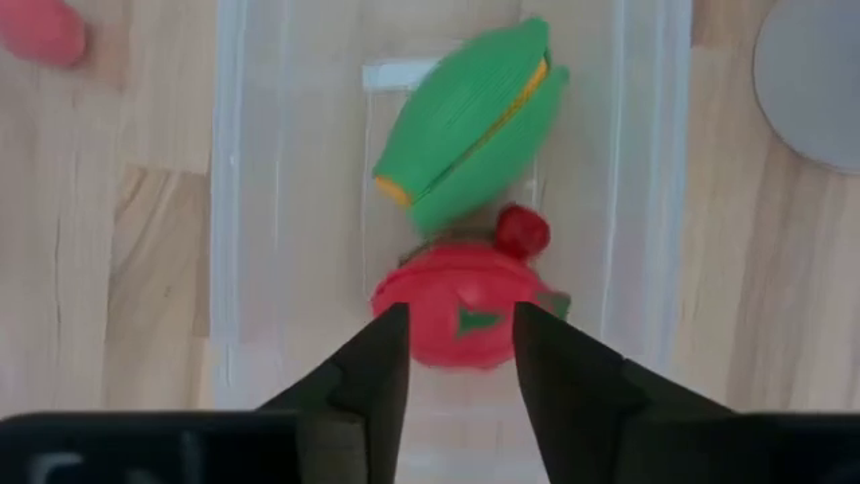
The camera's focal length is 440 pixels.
After turning the picture upside down, would the green oval toy located at 470,129 end up nearer the top edge than the red toy located at 461,283? Format: JSON Answer: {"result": "no"}
Using the usual image convention with the origin at the top-left corner, which has a greater row index: the red toy located at 461,283 or the green oval toy located at 470,129? Format: JSON Answer: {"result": "the red toy"}
